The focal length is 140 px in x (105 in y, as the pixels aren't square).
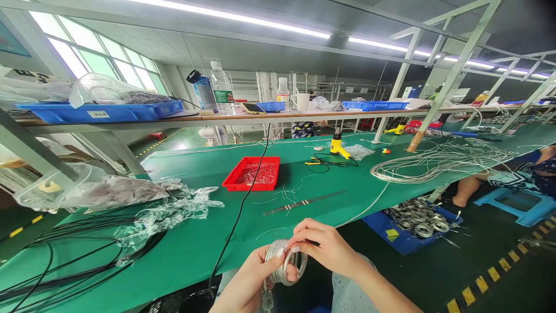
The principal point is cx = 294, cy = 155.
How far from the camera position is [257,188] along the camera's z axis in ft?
2.220

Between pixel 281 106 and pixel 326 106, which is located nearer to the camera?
pixel 281 106

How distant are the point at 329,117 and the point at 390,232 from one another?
1503 millimetres

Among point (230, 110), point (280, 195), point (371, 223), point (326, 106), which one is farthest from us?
point (371, 223)

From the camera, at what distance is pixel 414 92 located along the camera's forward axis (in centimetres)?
354.1

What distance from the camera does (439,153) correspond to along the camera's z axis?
1204 mm

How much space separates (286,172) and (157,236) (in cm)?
59.8

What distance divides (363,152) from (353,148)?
10.8cm

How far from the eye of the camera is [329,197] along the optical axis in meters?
0.645

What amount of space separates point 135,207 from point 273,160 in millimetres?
680

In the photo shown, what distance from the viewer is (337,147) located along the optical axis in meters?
1.119

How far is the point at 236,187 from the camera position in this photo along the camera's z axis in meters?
0.667

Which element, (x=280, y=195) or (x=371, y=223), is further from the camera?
(x=371, y=223)

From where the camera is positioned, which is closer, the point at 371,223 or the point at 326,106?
the point at 326,106

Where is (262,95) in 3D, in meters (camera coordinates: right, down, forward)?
(-0.532, -1.313, 2.303)

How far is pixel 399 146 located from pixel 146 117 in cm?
175.4

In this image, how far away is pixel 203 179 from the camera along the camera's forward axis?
1.095 m

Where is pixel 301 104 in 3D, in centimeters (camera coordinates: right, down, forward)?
(4.1, -41.6, 86.1)

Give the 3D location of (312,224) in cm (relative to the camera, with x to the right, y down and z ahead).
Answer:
(3.2, 16.2, 24.8)

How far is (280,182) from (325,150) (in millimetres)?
649

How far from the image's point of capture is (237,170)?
795 millimetres

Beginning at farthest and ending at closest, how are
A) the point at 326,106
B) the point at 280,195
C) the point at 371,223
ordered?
the point at 371,223
the point at 326,106
the point at 280,195

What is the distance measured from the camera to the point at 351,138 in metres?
1.538
